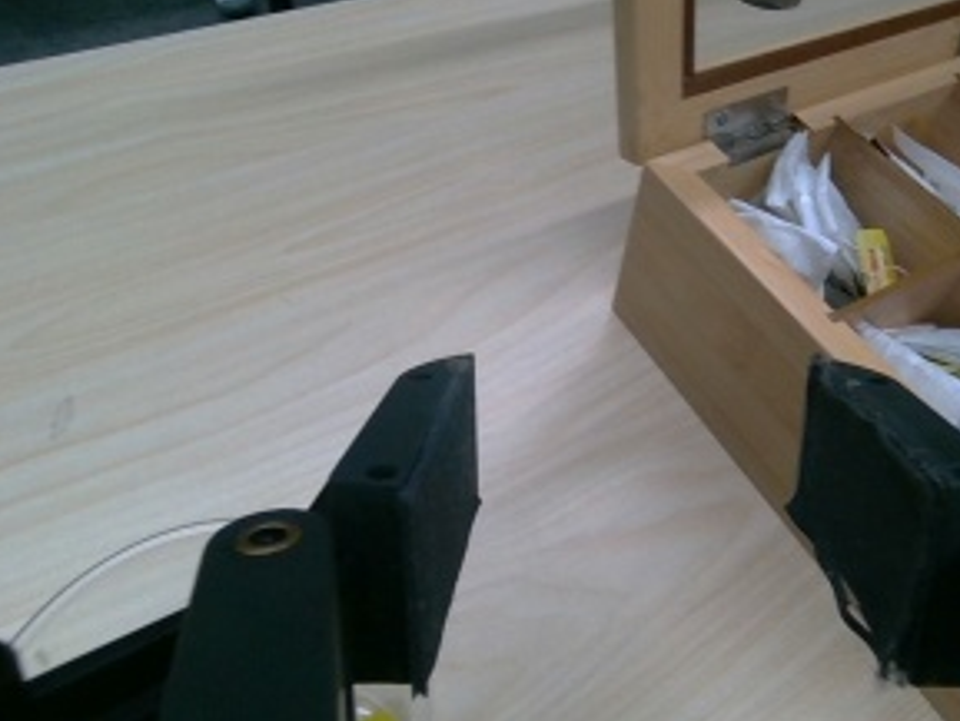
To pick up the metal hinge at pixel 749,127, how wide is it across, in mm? Looks like 20 millimeters.
